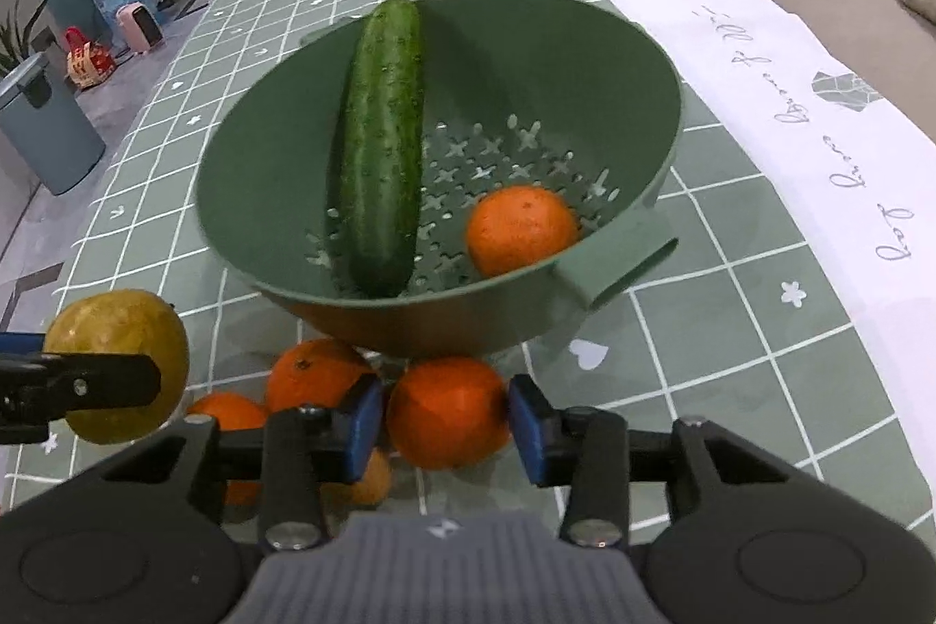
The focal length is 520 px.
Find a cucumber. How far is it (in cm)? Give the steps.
Location: (382, 120)
Edge pixels: (343, 145), (421, 149)
Span in pixels = √((421 - 343)² + (149 - 145)²) = 78 px
True span ≈ 3.5 cm
Distance from the camera = focal length · true span / span in pixels = 520 · 3.5 / 78 = 23.3 cm
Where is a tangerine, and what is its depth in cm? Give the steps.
Location: (519, 225)
Edge pixels: (467, 248), (566, 204)
Span in pixels = √((566 - 467)² + (248 - 204)²) = 108 px
True span ≈ 4.3 cm
Distance from the camera = focal length · true span / span in pixels = 520 · 4.3 / 108 = 20.7 cm
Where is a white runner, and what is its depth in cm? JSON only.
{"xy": [862, 234], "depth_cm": 19.5}
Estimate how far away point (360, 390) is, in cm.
12.3
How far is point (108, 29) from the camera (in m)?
1.93
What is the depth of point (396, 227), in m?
0.21
